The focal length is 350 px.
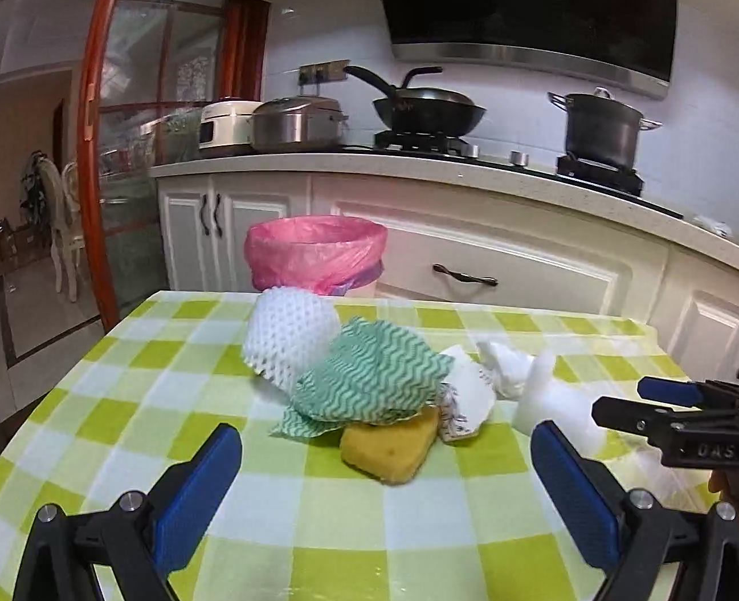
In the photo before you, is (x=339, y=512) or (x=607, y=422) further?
(x=339, y=512)

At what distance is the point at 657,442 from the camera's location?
118 millimetres

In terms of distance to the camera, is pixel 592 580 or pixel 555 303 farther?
pixel 555 303

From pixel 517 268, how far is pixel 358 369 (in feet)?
1.531

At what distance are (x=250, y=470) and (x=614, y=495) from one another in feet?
0.762

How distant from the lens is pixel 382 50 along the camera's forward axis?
1097 mm

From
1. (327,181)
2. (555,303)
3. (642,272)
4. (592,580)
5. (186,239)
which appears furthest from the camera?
(186,239)

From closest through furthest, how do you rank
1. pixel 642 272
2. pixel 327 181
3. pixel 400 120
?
pixel 642 272 → pixel 327 181 → pixel 400 120

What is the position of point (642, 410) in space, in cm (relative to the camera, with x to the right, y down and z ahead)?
(15.0, 5.7, 14.3)

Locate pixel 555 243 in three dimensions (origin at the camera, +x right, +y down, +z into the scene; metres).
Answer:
(0.322, -0.105, 0.549)

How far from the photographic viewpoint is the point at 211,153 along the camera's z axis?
1164 mm

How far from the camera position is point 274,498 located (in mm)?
204

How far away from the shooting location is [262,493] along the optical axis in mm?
207

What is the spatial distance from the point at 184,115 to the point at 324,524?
166.1 cm

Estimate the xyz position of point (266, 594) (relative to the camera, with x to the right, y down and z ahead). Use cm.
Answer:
(-6.1, 16.1, 13.9)

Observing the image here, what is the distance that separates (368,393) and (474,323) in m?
0.273

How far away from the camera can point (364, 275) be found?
575 mm

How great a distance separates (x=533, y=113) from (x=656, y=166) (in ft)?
1.448

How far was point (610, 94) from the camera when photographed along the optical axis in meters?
0.597

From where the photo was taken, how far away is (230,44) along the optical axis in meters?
1.233

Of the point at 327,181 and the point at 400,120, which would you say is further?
the point at 400,120

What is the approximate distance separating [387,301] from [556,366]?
0.248 meters

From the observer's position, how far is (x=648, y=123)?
1.841 ft
